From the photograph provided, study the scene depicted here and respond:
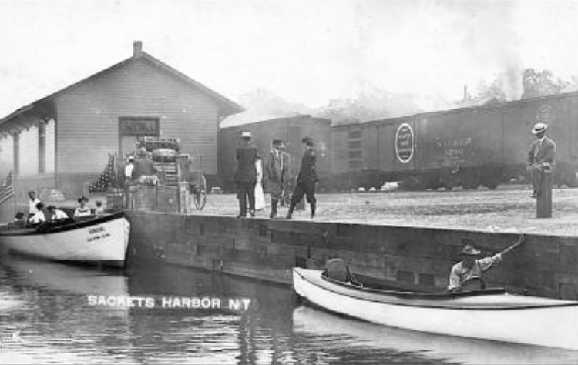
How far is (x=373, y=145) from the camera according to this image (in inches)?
1220

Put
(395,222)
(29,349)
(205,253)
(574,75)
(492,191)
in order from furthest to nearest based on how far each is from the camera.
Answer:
(574,75) > (492,191) > (205,253) > (395,222) > (29,349)

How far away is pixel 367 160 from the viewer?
31312mm

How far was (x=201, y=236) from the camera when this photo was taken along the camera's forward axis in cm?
1855

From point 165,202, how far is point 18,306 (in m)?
7.68

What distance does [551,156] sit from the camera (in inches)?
530

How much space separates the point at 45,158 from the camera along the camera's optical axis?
3359cm

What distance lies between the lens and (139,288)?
55.1 ft

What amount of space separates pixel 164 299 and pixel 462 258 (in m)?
6.06

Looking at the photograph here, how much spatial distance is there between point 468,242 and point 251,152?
20.4 ft

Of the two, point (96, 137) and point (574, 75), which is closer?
point (96, 137)

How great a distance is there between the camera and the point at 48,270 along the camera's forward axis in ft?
67.2

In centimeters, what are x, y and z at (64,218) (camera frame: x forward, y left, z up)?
(2125, 581, -93)

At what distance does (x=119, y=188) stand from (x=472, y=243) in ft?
49.1

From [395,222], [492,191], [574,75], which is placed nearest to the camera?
[395,222]

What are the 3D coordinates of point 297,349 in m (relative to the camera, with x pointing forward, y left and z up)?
(10.42, -0.10, -2.13)

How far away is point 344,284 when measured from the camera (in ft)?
38.9

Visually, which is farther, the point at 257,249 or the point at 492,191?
the point at 492,191

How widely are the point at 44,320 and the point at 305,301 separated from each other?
13.5 feet

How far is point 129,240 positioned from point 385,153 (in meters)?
12.3

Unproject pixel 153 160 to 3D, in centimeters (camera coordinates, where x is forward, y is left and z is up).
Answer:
(2408, 396, 64)

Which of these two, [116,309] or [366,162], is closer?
[116,309]

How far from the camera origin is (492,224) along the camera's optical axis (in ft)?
44.8
